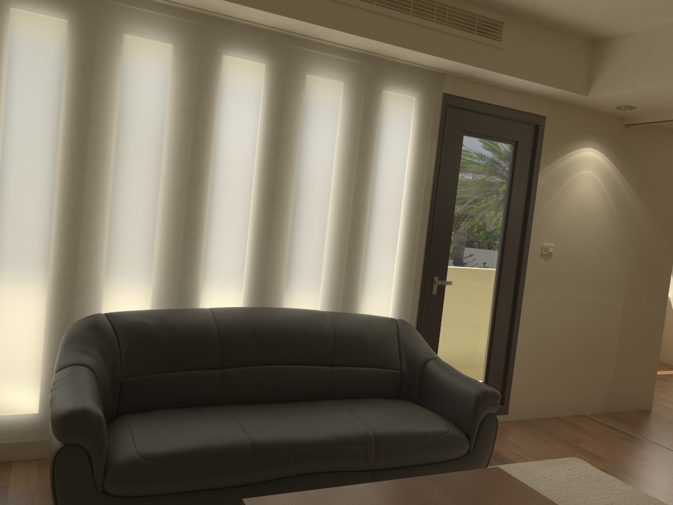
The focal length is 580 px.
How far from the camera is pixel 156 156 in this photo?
333cm

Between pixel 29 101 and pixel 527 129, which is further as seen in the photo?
pixel 527 129

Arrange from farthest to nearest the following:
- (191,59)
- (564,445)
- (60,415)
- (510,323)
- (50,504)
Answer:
(510,323) > (564,445) > (191,59) > (50,504) > (60,415)

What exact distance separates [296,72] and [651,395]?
14.8ft

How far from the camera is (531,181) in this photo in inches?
181

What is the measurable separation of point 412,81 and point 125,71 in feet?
6.16

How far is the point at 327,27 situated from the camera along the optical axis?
340 cm

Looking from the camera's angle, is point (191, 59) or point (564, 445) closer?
point (191, 59)

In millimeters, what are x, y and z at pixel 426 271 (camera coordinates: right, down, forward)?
(655, 137, 4257)

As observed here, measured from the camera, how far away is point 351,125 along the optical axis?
3848mm

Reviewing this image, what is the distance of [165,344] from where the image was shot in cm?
307

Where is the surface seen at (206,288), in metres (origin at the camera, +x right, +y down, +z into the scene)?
(-0.79, 0.22, 3.54)

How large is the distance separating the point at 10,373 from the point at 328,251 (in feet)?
6.43

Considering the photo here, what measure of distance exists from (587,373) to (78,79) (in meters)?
4.57

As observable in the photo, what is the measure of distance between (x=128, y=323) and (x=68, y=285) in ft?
1.44

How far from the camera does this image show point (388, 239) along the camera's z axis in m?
4.06

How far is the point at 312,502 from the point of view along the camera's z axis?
6.92 ft

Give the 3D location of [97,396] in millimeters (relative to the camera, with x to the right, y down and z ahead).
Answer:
(-1060, 637, 2586)

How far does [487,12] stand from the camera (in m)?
3.88

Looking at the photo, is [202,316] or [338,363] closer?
[202,316]

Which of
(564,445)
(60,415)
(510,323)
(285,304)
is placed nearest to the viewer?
(60,415)

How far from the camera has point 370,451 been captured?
2.93m

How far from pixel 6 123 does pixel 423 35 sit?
2.46 metres
